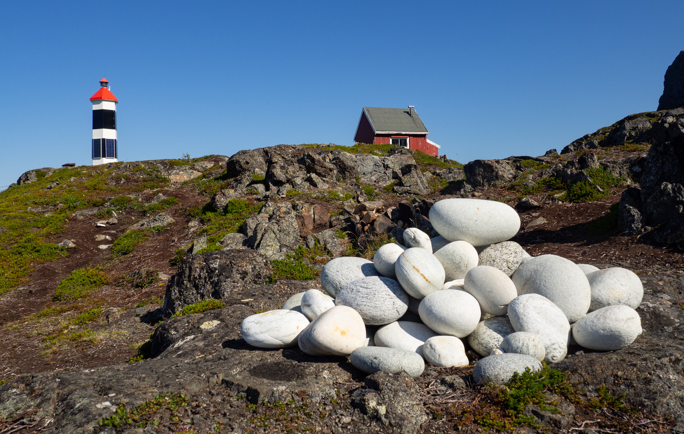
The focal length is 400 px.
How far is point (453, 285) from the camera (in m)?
5.508
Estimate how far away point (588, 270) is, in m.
5.963
